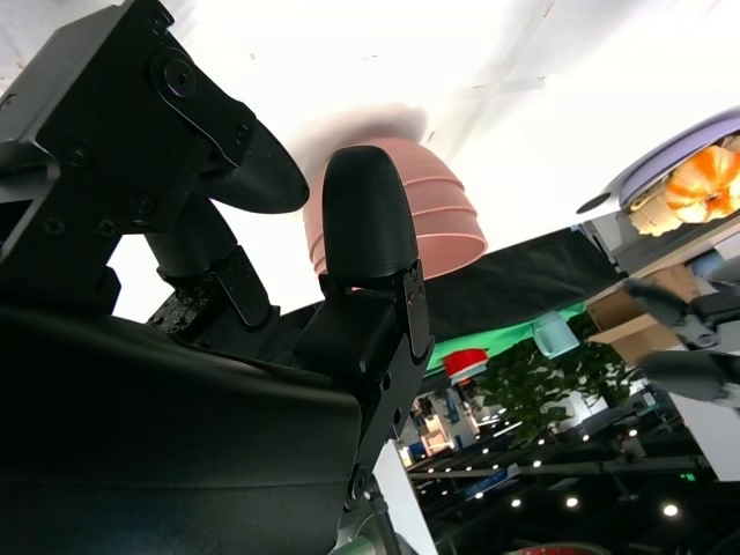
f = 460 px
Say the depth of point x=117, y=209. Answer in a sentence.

Point x=117, y=209 sits 6.7 centimeters from the camera.

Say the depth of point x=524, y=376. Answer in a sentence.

Point x=524, y=376 sits 383.4 centimeters from the camera.

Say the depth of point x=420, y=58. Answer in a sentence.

Point x=420, y=58 sits 27.4 centimeters from the camera.

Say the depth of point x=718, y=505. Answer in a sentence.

Point x=718, y=505 sits 360.8 centimeters from the camera.

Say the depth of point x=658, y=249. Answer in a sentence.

Point x=658, y=249 sits 160.9 centimeters from the camera.

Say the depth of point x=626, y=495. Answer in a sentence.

Point x=626, y=495 sits 420.2 centimeters from the camera.

